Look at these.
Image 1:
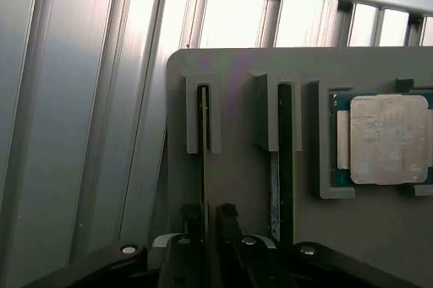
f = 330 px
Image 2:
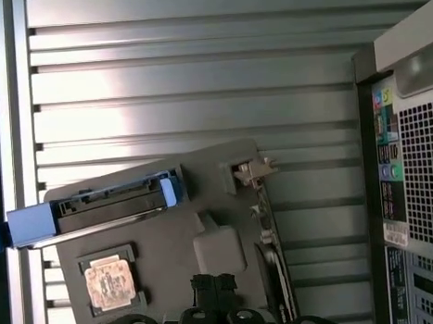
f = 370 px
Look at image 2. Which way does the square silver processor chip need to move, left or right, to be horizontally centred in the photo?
Right

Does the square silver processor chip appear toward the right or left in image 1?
Right

